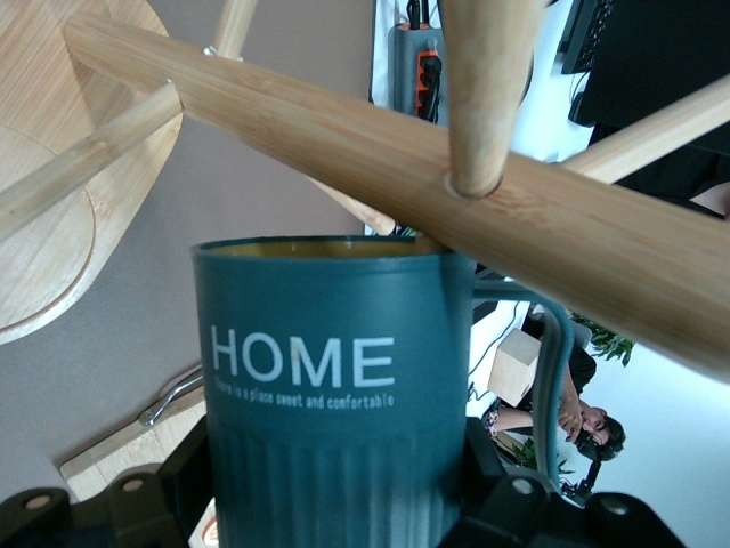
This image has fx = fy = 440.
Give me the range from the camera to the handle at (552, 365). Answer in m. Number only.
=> 0.142
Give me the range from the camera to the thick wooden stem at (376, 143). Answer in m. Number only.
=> 0.104
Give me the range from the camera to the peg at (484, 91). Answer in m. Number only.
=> 0.053
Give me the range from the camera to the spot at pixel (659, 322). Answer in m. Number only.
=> 0.072
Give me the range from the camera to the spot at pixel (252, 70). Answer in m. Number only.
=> 0.139
